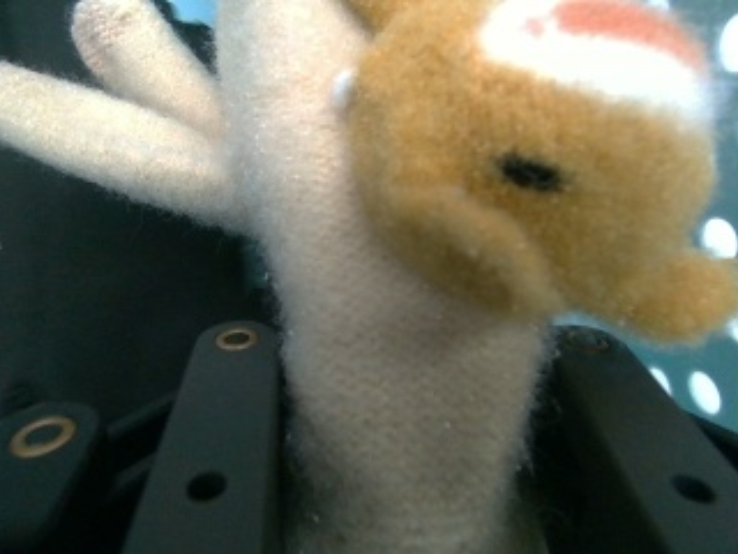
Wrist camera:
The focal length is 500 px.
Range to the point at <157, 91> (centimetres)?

10.3 centimetres

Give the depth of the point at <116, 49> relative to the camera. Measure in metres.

0.104 metres

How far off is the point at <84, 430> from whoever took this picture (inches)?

2.4 inches

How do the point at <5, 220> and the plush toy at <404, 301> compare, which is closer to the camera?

the plush toy at <404, 301>

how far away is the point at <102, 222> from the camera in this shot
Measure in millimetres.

112 millimetres

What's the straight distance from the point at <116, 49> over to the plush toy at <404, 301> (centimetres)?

8.7 centimetres

